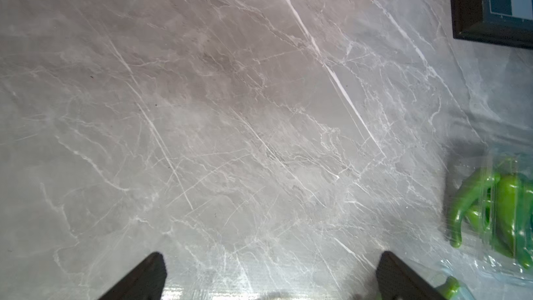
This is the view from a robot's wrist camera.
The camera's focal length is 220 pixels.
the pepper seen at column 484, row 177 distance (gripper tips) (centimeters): 28.5
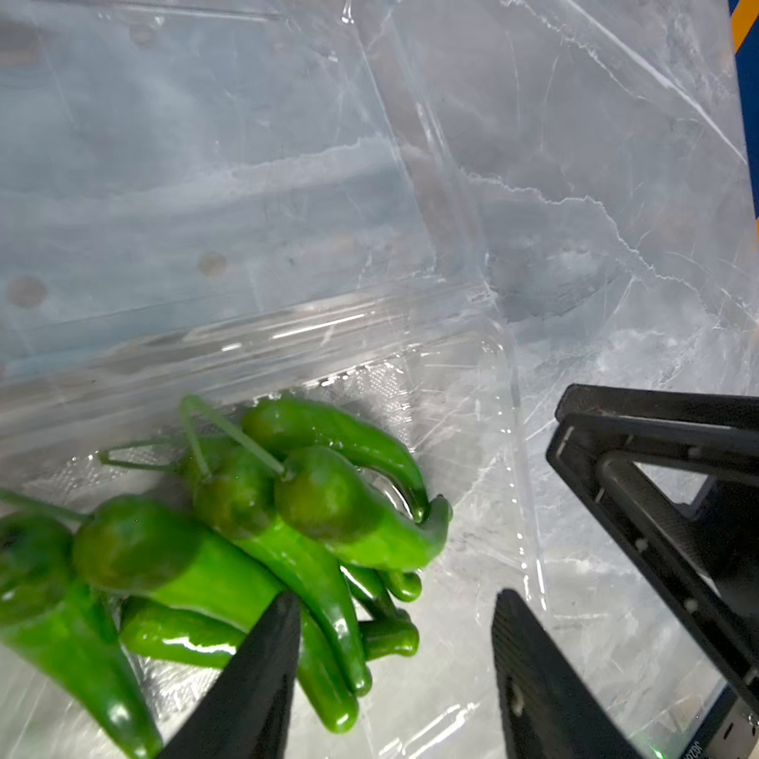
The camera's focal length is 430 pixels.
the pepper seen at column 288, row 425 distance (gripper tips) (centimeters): 7.0
